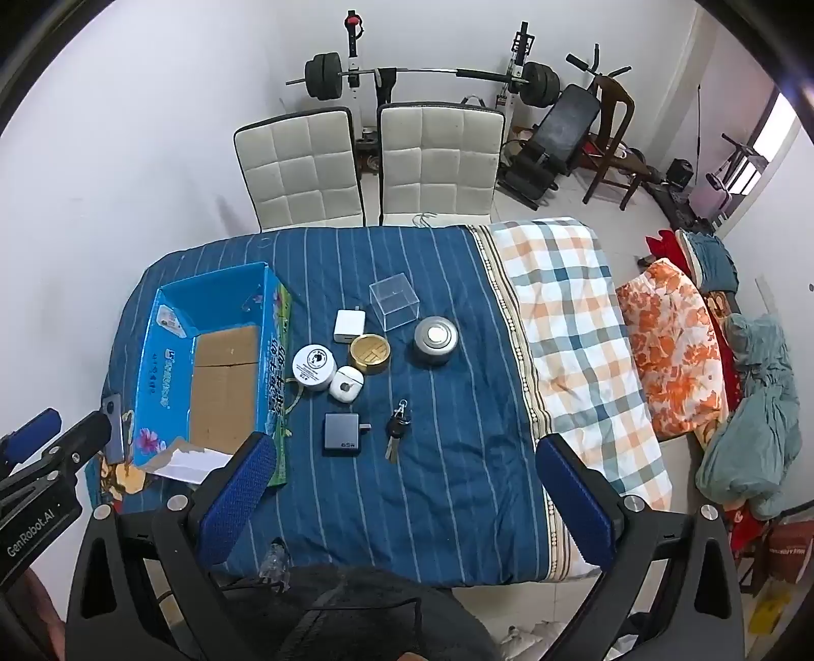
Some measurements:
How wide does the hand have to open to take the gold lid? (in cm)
6.8 cm

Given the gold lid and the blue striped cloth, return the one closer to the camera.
The blue striped cloth

